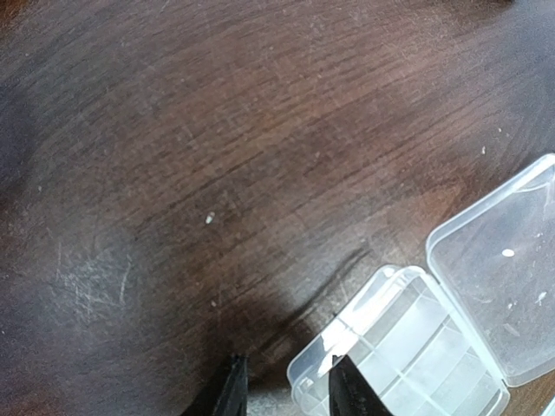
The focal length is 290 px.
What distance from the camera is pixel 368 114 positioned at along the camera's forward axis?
0.104 meters

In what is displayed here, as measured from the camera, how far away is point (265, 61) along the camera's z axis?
0.095 meters

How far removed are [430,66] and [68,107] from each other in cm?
15.1

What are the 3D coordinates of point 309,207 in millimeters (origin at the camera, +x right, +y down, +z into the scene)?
(8, -3, 100)

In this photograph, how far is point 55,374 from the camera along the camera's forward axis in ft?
0.257

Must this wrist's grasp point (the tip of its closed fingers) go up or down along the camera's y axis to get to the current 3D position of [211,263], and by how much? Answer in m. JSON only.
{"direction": "up", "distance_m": 0.038}

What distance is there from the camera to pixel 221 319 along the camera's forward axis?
9.4cm

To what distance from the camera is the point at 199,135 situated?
3.57 inches

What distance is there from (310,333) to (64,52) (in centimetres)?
14.2

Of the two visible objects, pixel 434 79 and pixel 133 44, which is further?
pixel 434 79

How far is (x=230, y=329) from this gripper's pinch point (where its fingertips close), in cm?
2.5

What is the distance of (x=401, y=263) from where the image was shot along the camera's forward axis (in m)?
0.109

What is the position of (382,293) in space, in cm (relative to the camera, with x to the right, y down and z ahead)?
(3.8, 3.0, 10.7)

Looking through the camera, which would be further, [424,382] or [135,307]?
[424,382]

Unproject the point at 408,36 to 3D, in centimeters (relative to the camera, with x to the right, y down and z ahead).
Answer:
(5.7, -8.3, 10.9)

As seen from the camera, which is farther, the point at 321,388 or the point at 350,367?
the point at 321,388

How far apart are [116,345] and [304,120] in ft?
0.344

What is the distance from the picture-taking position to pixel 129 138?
0.085 m

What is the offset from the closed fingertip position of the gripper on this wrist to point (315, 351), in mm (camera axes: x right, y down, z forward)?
(10, -2, 9)

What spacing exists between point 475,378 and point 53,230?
0.674 feet

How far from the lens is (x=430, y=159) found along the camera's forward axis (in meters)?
0.112

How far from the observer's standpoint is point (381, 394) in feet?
0.346

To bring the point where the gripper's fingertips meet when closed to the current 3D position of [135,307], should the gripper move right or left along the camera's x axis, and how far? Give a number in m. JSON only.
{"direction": "left", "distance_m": 0.052}

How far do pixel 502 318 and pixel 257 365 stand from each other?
0.445 ft

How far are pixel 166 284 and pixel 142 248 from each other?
0.57 inches
